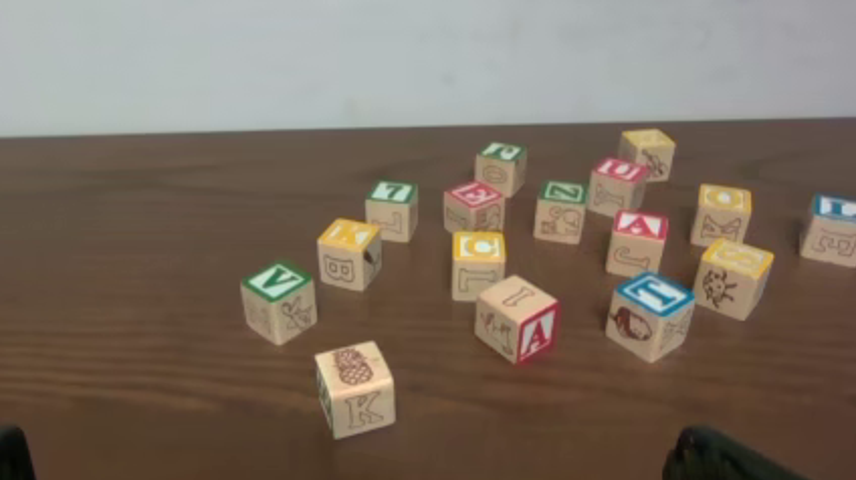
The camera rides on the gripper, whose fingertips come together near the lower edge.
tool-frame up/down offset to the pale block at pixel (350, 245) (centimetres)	10.6 down
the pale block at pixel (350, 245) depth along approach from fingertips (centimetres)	27.7
